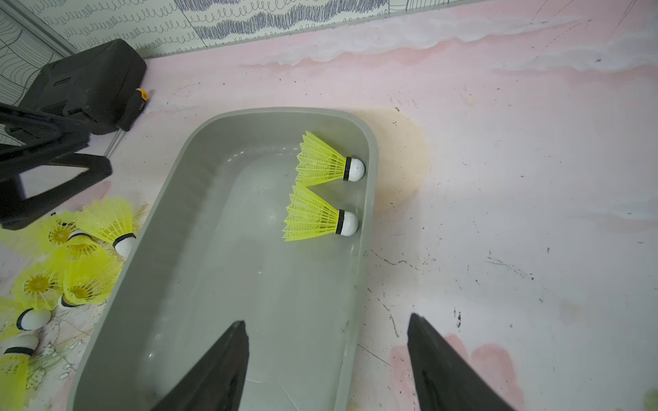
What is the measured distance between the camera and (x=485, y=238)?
23.3 centimetres

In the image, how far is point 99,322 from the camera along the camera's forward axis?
23.2cm

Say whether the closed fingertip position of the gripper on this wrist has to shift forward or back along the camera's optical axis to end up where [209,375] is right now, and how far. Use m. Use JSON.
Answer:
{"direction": "back", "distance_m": 0.029}

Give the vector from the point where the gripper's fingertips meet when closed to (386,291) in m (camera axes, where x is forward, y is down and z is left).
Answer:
(0.141, 0.036, -0.061)

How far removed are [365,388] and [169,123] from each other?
0.498 metres

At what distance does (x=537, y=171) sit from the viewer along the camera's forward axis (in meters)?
0.245

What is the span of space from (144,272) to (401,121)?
1.178ft

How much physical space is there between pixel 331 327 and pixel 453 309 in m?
0.119

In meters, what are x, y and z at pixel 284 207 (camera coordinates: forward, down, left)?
(0.299, 0.008, 0.053)

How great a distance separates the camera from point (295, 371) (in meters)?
0.226

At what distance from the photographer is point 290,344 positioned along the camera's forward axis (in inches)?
9.31

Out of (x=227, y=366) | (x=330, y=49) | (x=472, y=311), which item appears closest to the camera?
(x=227, y=366)

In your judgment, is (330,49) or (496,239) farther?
(330,49)

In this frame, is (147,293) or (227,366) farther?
(147,293)

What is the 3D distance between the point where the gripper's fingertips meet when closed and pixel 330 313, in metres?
0.154

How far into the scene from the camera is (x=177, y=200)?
0.294 metres

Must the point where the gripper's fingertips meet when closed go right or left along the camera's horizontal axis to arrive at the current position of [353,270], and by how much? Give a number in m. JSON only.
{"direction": "right", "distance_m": 0.029}

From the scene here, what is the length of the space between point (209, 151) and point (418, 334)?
0.331 m

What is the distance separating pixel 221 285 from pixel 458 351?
10.15 inches

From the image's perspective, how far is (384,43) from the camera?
0.373 metres

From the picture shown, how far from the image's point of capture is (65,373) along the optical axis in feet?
0.954

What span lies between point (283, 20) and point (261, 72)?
0.125m

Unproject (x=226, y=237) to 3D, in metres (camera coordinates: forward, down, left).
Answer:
(0.305, 0.045, 0.132)

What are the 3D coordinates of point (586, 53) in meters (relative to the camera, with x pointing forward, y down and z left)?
(0.281, -0.168, -0.320)

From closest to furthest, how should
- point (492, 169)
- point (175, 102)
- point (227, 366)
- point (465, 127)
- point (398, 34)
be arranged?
point (227, 366) < point (492, 169) < point (465, 127) < point (398, 34) < point (175, 102)

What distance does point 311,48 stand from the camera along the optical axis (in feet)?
1.356

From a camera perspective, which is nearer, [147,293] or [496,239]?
[496,239]
